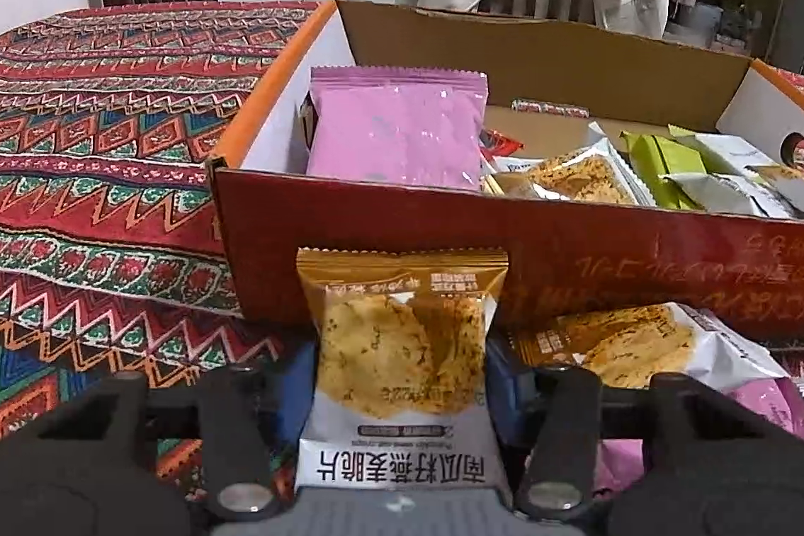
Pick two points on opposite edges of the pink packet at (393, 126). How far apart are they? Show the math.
True span: about 6.4 cm
Opposite edges: (316, 121), (481, 132)
Span in pixels = sqrt((481 - 316)^2 + (132 - 121)^2) = 165 px
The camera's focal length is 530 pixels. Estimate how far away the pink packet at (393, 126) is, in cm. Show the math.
Distance = focal length * true span / span in pixels = 530 * 6.4 / 165 = 20.6 cm
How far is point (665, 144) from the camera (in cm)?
28.8
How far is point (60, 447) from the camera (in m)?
0.06
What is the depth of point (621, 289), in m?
0.17
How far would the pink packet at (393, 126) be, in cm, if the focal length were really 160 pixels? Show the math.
Distance = focal length * true span / span in pixels = 160 * 6.4 / 165 = 6.2 cm
